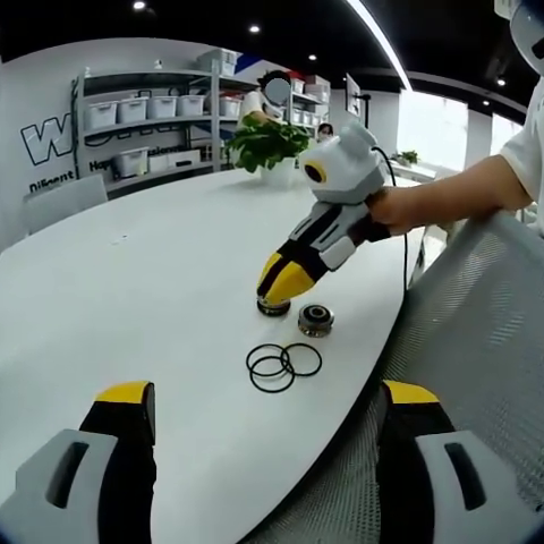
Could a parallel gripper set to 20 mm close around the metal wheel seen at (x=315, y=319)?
No
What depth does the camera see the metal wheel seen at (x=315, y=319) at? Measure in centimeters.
The metal wheel seen at (x=315, y=319) has a depth from the camera of 26.2 cm.
